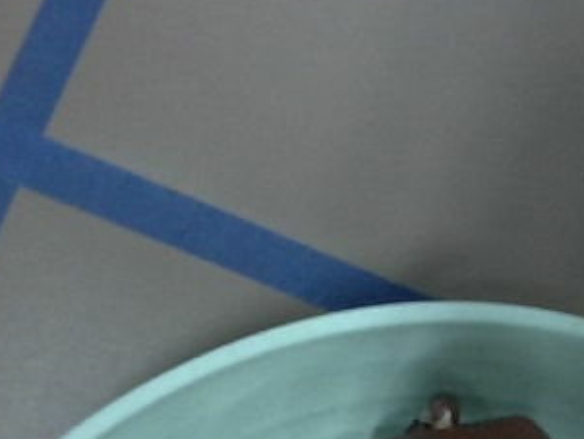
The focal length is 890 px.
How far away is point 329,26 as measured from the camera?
0.176 metres

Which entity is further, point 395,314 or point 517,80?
point 517,80

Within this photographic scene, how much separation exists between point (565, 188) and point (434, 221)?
0.028 metres

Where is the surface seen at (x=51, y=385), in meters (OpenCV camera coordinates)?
(-0.042, 0.030, 0.164)

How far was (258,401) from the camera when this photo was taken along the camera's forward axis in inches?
5.91

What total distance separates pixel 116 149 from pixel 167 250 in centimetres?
2.0

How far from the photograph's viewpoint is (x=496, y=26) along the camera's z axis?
0.177 metres

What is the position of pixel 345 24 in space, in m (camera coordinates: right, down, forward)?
(0.010, -0.037, 0.176)

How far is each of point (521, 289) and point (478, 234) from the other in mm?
14

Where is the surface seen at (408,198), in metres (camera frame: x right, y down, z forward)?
(0.022, -0.004, 0.172)

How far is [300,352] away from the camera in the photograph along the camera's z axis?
14.4 cm

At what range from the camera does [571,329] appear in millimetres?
143

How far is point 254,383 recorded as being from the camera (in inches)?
5.77

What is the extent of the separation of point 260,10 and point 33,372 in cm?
7.8

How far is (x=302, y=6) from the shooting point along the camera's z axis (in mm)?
176

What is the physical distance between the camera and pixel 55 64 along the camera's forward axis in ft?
0.566

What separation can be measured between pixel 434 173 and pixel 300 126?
1.06 inches

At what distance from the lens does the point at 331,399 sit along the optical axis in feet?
0.506

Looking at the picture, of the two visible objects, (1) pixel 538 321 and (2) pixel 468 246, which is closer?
(1) pixel 538 321

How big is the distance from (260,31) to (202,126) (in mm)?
21
